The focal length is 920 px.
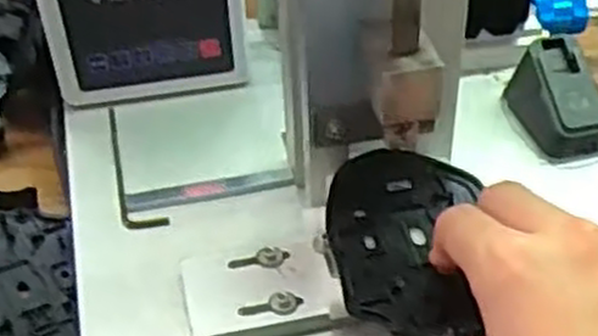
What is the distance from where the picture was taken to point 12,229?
498mm

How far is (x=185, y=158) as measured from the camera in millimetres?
511

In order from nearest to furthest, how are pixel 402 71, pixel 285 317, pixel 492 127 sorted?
pixel 402 71 → pixel 285 317 → pixel 492 127

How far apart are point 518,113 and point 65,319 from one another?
0.269 meters

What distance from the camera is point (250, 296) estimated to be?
41.4 cm

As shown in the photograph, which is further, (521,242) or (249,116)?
(249,116)

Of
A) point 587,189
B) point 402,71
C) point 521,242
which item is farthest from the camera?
point 587,189

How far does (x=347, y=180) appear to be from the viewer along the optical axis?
420 mm

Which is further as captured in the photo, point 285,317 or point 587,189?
point 587,189

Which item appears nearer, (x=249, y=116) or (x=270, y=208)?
(x=270, y=208)

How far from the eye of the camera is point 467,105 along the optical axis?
53.0cm

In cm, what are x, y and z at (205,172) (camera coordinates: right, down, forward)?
(-5.1, 0.3, 50.7)

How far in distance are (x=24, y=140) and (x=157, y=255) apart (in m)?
0.170

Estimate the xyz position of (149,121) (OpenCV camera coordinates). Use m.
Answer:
(-0.085, -0.026, 0.534)

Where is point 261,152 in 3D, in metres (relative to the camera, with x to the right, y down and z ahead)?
(-0.021, -0.008, 0.518)

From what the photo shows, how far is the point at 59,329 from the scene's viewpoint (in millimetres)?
438

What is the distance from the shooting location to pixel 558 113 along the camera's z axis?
1.607 feet

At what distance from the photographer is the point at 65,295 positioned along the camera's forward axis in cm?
45.6

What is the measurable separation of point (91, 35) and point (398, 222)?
225 millimetres

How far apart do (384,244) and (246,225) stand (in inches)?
3.79

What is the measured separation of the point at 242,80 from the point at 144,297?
17.8 centimetres

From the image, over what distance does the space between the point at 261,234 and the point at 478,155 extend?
13.1 centimetres

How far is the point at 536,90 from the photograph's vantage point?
503 millimetres
